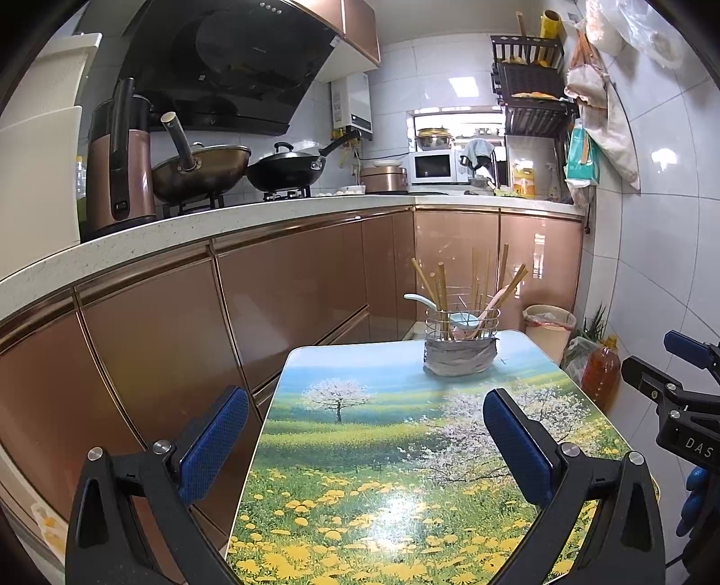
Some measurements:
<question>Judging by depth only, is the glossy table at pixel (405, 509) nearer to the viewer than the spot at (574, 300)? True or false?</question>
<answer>true</answer>
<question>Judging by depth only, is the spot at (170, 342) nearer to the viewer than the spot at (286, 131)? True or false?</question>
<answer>true</answer>
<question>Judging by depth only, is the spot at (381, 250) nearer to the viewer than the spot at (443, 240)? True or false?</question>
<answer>true</answer>
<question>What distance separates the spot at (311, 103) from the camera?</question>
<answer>51.9in</answer>
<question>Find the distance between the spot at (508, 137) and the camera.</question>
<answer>56.0in</answer>
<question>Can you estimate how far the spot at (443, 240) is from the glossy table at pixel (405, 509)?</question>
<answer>51.1in</answer>
